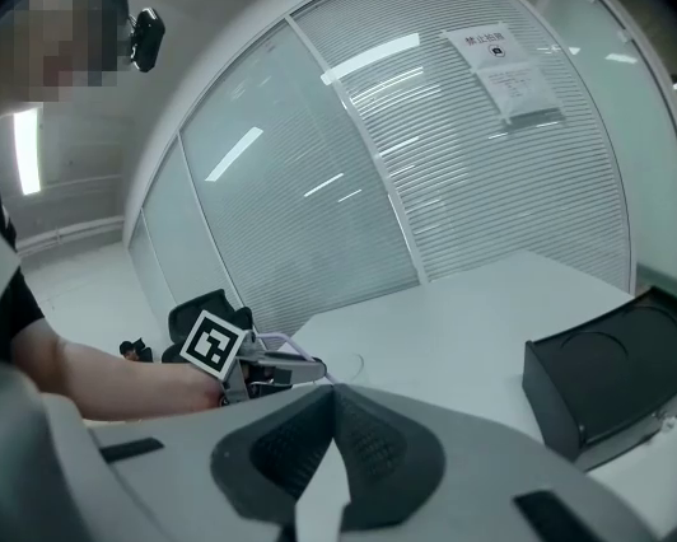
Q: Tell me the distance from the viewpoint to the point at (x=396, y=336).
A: Roughly 47.2cm
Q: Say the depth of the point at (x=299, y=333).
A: Roughly 78.1cm
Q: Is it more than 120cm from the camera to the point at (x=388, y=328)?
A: No
